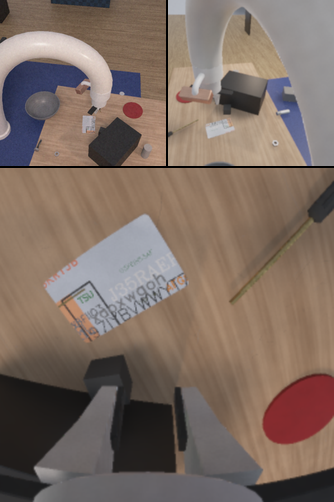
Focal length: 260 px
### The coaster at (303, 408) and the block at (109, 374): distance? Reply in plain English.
Straight line: 180 mm.

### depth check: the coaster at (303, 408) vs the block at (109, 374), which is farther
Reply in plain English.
It's the coaster.

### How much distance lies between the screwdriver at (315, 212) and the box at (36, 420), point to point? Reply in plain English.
236 mm

